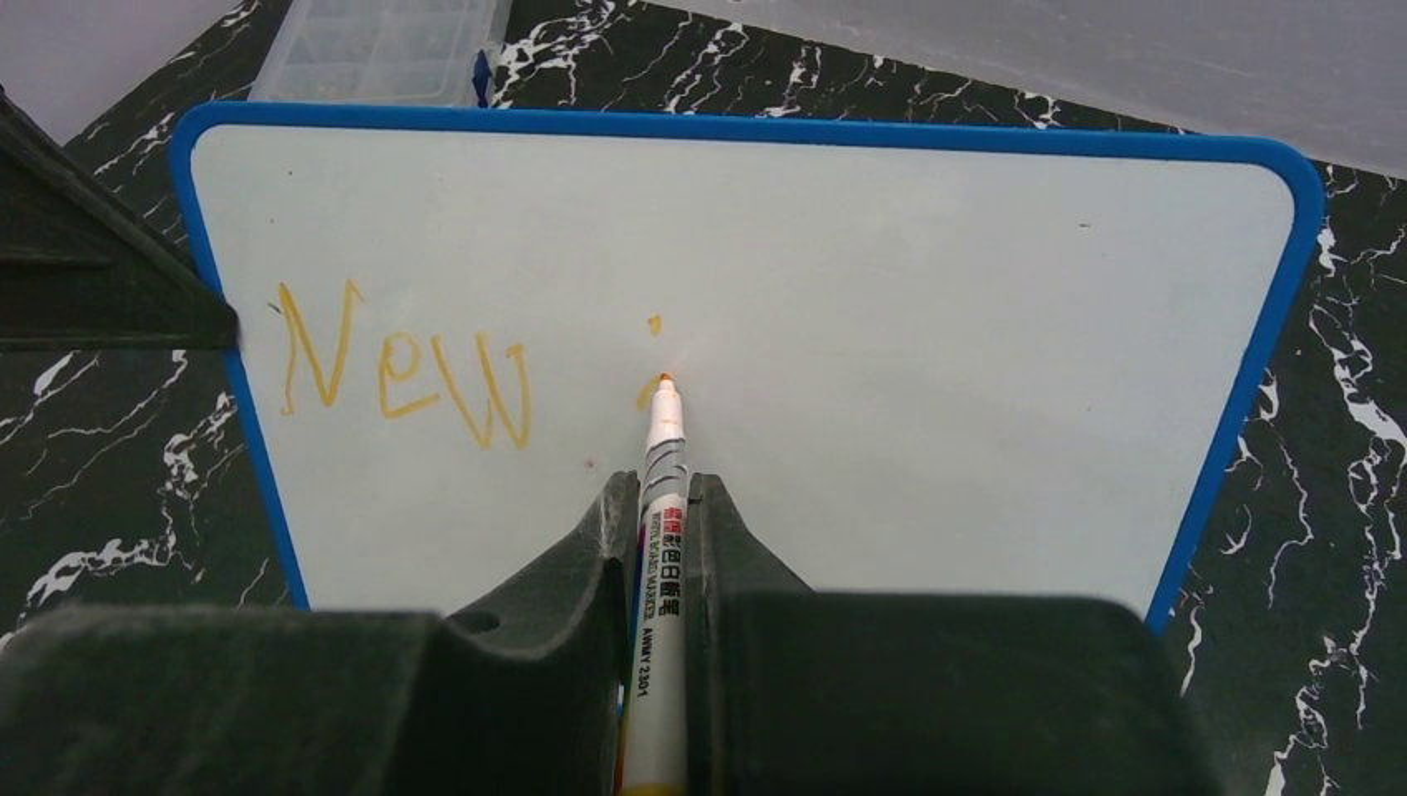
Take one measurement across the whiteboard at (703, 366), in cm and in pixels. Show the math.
Actual span ≈ 28.8 cm
Endpoints: (236, 354), (1256, 381)
Span in the image = √((1256 - 236)² + (381 - 354)²) = 1020 px
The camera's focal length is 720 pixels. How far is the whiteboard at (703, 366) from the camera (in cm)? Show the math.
Depth = focal length · actual span / span in the image = 720 · 28.8 / 1020 = 20.3 cm
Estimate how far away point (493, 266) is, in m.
0.197
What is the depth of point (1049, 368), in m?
0.192
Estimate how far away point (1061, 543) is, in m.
0.214
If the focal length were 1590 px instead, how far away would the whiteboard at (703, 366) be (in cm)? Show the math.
Depth = focal length · actual span / span in the image = 1590 · 28.8 / 1020 = 44.9 cm
